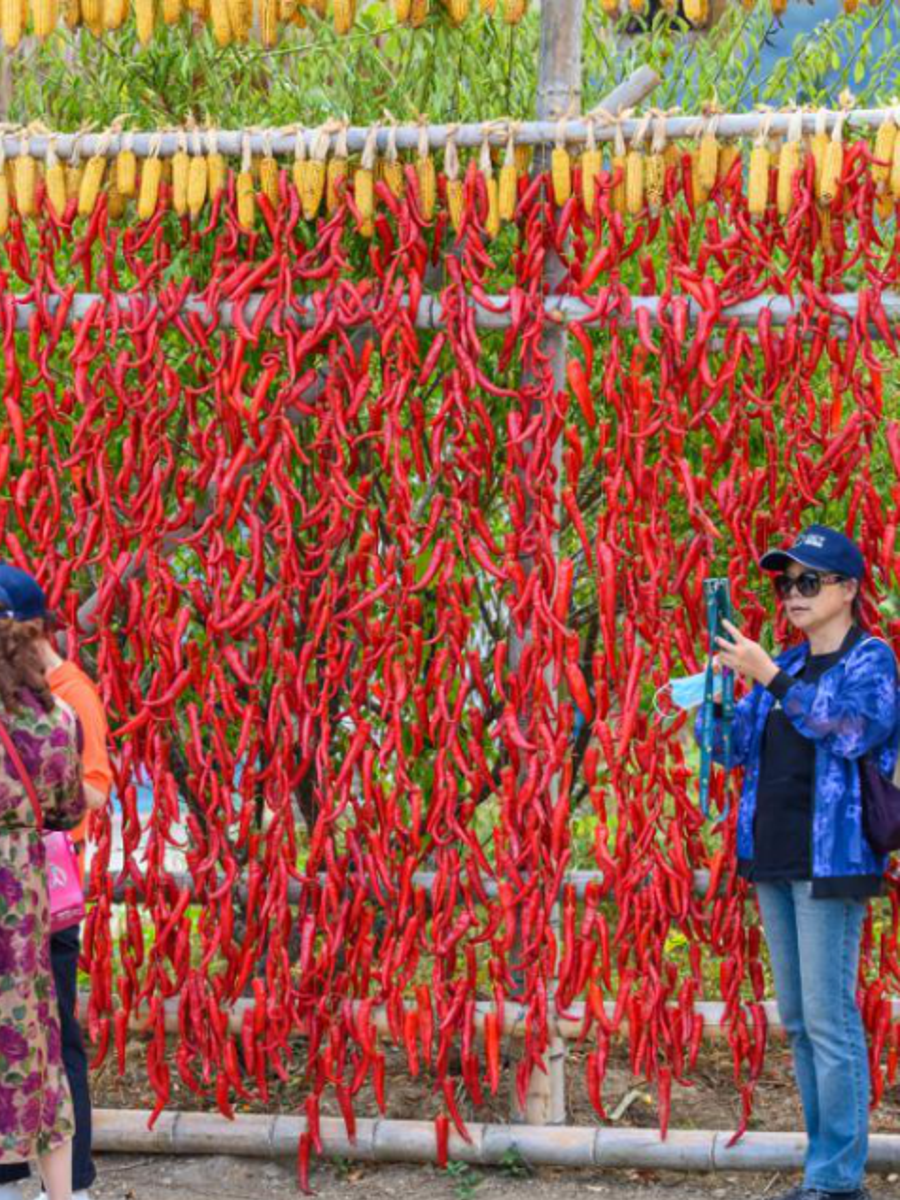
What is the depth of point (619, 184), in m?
10.090
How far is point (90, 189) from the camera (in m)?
10.430
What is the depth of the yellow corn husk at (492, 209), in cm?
1008.6
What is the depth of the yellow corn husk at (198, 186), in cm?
1028.1
